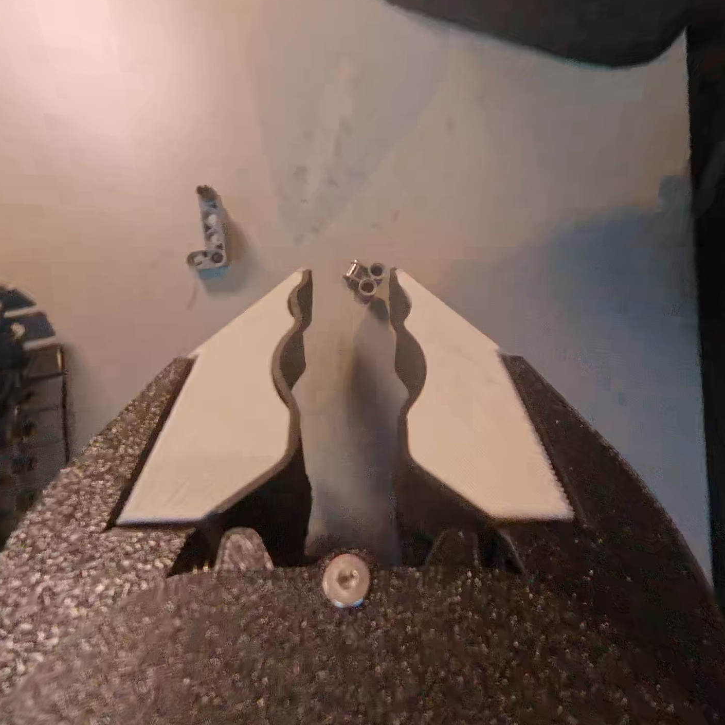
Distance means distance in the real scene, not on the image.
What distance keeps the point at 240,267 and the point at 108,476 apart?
4.48 inches

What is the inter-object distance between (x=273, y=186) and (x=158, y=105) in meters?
0.065

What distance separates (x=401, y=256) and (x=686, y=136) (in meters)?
0.155

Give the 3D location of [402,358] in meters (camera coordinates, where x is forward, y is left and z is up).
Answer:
(0.110, -0.011, 0.002)

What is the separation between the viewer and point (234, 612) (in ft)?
0.172

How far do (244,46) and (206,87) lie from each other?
1.13 inches

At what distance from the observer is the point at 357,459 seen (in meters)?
0.163

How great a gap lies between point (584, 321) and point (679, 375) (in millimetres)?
44

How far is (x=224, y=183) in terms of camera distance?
0.172 m

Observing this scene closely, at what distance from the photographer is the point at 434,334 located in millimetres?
103

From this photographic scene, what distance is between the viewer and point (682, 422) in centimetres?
17.4

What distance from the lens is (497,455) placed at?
0.075 meters

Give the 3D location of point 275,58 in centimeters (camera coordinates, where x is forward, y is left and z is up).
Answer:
(18.0, 4.1, 14.4)

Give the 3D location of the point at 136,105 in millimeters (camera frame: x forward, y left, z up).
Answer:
(172, 101, 115)

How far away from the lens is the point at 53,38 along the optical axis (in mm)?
173

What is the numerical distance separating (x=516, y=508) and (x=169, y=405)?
6.6 cm

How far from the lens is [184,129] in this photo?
173 millimetres

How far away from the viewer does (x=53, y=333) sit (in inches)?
6.10
